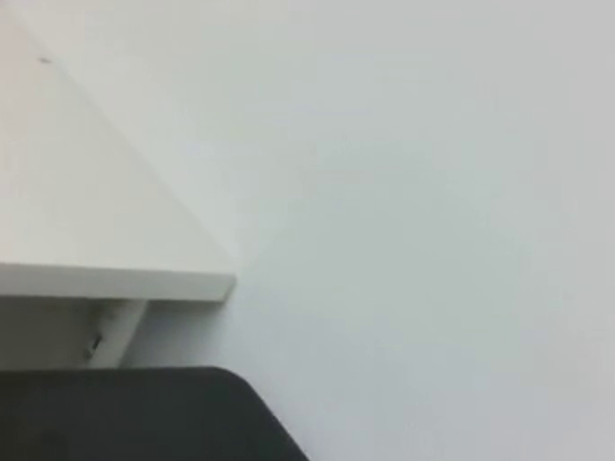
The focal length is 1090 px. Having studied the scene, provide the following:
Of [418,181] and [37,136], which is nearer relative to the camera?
[418,181]

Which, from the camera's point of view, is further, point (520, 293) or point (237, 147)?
point (237, 147)

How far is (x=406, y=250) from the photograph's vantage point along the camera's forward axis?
953 millimetres

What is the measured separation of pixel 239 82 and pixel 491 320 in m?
0.393

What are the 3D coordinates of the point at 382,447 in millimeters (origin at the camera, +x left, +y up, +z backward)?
(-66, -192, -962)

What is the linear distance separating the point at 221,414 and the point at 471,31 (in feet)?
1.241

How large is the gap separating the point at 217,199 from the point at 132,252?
0.128 metres

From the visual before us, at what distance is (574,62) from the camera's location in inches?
32.94

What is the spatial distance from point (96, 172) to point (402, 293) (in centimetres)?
38.7

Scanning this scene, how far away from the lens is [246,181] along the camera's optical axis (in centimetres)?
110.8

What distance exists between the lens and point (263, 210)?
3.569 feet

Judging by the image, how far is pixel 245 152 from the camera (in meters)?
1.113

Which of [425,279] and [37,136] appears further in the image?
[37,136]

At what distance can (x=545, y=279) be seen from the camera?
2.798ft

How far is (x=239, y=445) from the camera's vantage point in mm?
891

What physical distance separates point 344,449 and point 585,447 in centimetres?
24.4

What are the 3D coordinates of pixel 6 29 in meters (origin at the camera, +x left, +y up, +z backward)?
(0.375, 0.249, -1.376)

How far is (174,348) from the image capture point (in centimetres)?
117.4

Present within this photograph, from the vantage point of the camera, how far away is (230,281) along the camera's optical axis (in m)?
1.113

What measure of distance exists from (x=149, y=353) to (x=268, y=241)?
22.4 centimetres

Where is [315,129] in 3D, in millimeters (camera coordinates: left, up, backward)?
(-8, 95, -1038)
